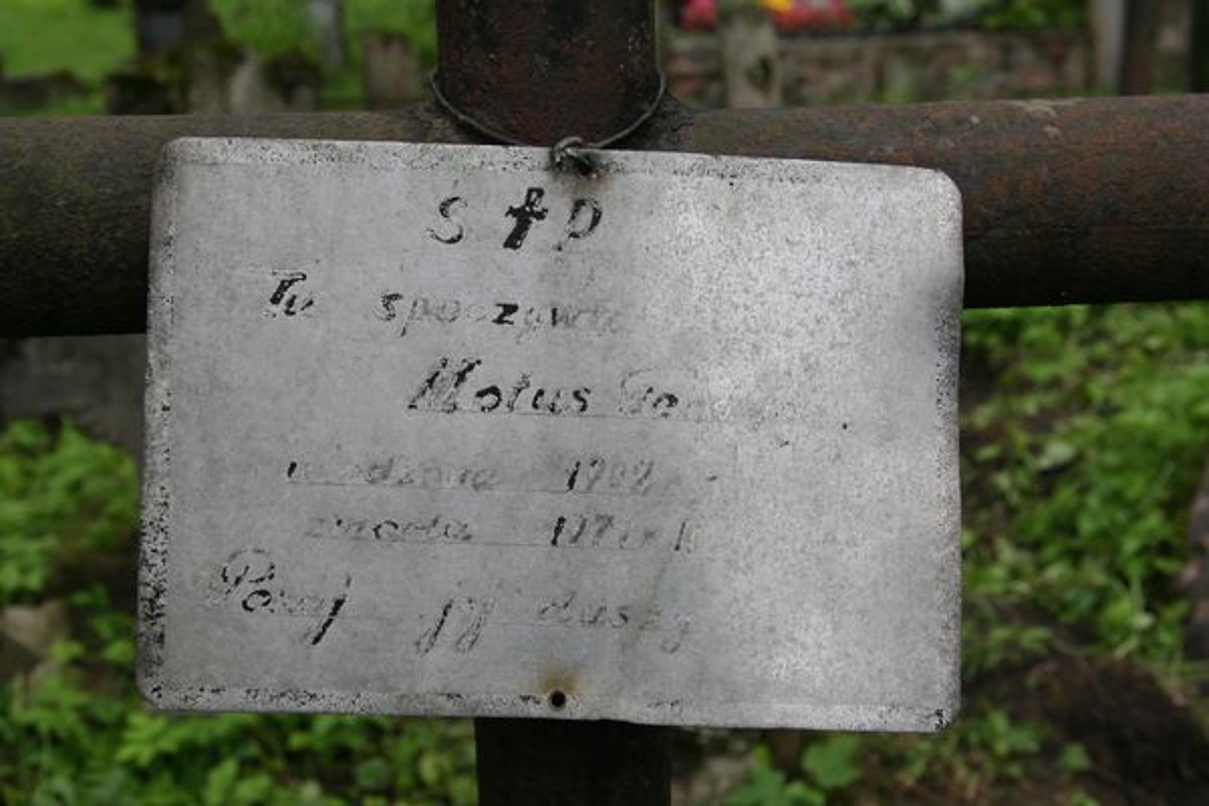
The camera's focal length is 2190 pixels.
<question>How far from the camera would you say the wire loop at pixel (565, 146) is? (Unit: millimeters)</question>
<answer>715 mm.</answer>
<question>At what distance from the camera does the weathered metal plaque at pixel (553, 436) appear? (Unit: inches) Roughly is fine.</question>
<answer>28 in.</answer>
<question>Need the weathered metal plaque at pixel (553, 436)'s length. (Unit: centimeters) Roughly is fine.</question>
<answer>26 cm.</answer>
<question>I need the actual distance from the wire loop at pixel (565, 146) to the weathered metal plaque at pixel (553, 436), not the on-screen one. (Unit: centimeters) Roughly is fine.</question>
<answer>9 cm.</answer>
